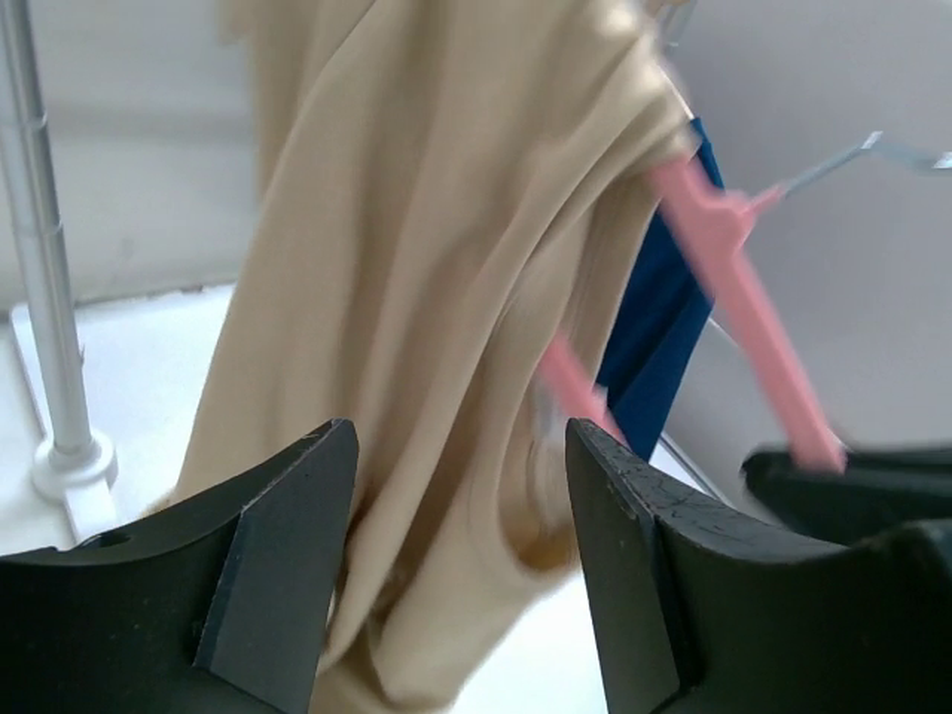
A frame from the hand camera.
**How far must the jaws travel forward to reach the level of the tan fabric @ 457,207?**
The tan fabric @ 457,207: 75 millimetres.

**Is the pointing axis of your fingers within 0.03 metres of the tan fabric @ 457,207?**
yes

